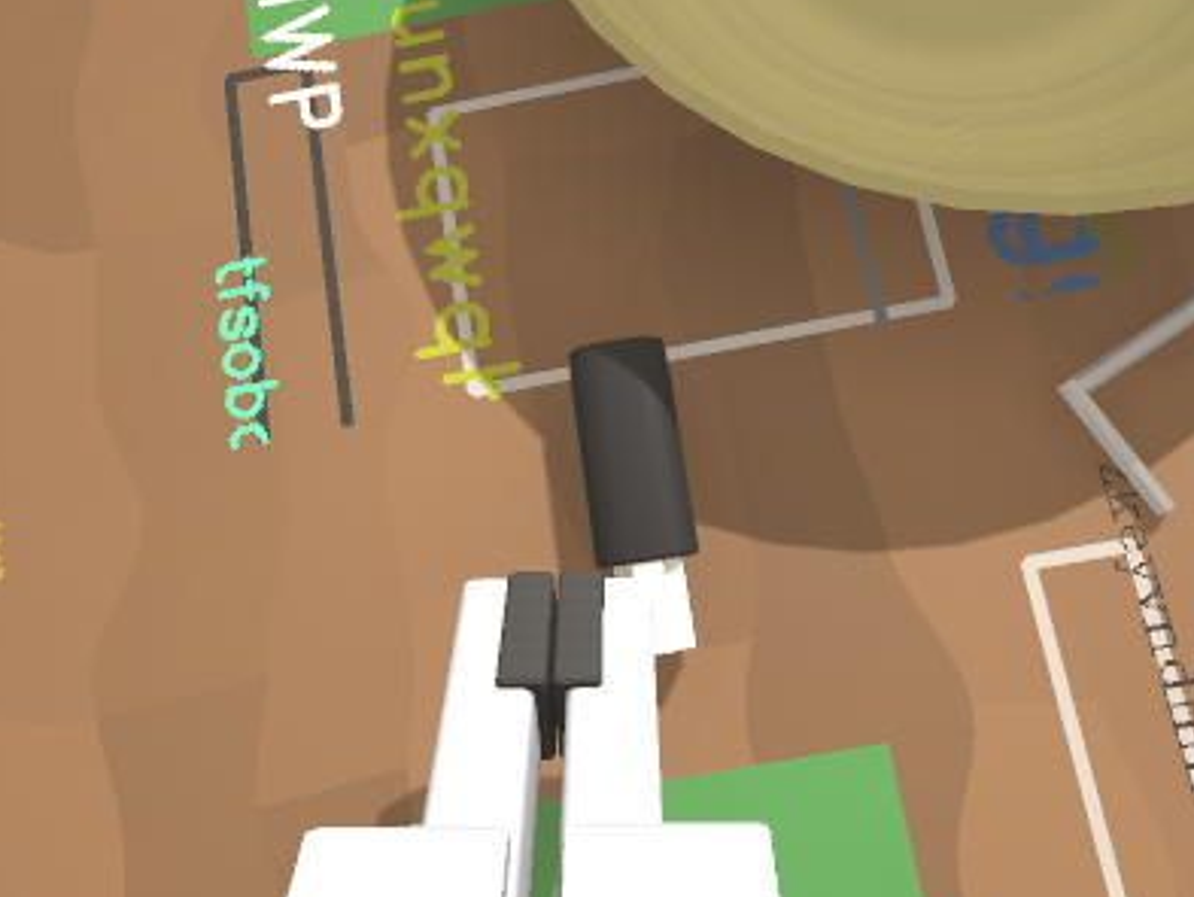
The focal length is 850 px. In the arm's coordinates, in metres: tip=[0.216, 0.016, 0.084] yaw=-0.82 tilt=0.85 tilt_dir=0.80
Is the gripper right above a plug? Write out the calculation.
Plug: at (636, 475)
Where the gripper would land if lowered vertically: (579, 604)
Offset right in the picture ≈ 0.011 m
Offset up in the picture ≈ 0.021 m
Picture right, in the arm's axes = (cos(yaw), sin(yaw)) = (cos(-0.82), sin(-0.82)) = (0.682, -0.731)
Picture up, in the arm's axes = (-sin(yaw), cos(yaw)) = (0.731, 0.682)
Move = offset right * picture right + offset up * picture up = 0.011 * (0.682, -0.731) + 0.021 * (0.731, 0.682) = (0.023, 0.006) m
Target = tip + move = (0.216, 0.016) + (0.023, 0.006) = (0.239, 0.022) m
Length of the move = sqrt(0.023^2 + 0.006^2) = 0.024 m
Lined up (within 0.02 m)? 0.024 >= 0.02, so no
